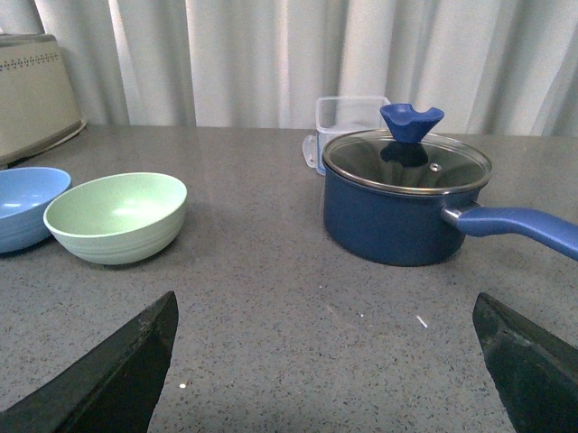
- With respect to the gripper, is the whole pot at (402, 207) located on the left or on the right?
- It's right for the whole pot at (402, 207).
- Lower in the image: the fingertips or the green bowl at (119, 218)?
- The fingertips are lower in the image.
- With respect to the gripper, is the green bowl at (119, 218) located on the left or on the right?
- It's left for the green bowl at (119, 218).
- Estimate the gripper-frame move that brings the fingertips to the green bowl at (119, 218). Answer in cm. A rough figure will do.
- Shift 21 centimeters to the left, 14 centimeters down and 29 centimeters forward.
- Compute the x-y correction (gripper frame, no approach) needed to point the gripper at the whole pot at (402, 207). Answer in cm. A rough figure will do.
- The in-plane displacement from the gripper axis to the whole pot at (402, 207) amounts to 9 centimeters to the right and 8 centimeters down.
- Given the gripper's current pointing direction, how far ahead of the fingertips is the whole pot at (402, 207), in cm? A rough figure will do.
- Approx. 21 centimeters.
